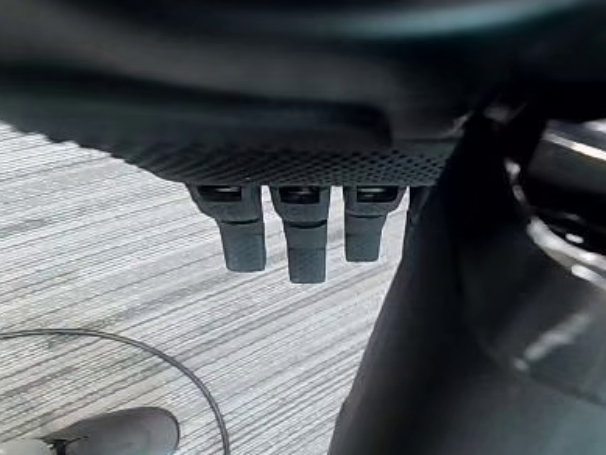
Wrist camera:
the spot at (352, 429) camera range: 8 cm
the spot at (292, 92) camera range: 7 cm
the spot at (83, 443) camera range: 52 cm
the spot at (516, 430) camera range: 6 cm
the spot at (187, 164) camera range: 9 cm
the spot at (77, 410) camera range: 56 cm
